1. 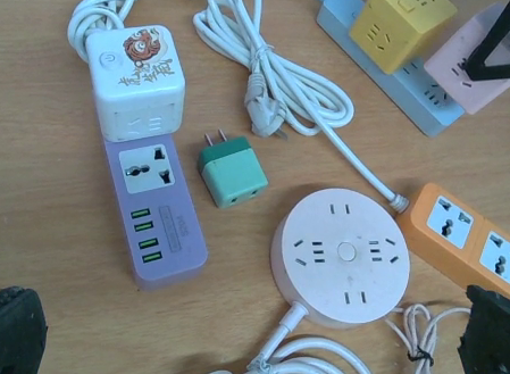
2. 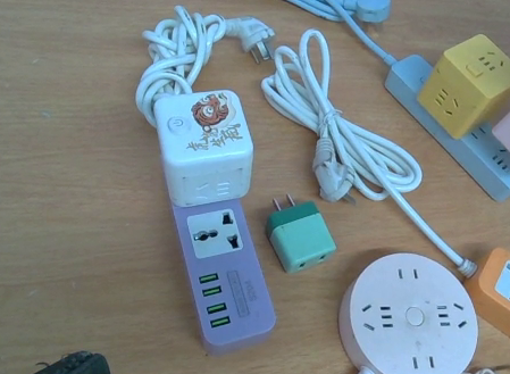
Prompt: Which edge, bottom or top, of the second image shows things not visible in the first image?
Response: top

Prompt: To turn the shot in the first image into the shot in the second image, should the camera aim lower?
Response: no

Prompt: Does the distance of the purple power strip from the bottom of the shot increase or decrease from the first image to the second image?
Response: decrease

